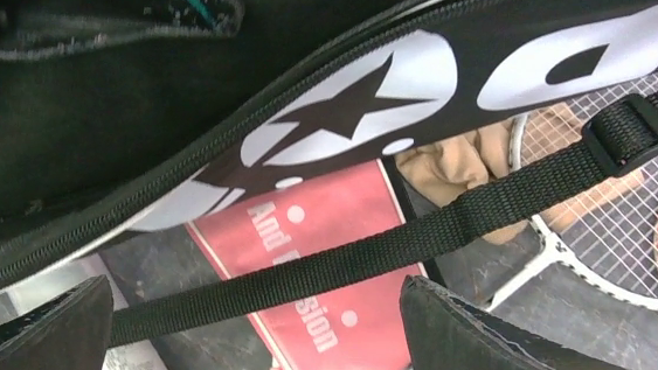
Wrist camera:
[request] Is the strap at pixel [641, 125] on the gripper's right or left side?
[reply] Right
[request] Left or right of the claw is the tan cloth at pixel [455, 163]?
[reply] Right
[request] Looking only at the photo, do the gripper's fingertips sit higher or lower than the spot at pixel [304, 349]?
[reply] Higher
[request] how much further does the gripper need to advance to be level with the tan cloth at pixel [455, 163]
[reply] Approx. 17.5 centimeters
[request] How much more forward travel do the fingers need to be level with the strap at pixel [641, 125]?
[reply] Approx. 3.4 centimeters
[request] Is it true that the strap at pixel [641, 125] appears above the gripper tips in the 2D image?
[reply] Yes
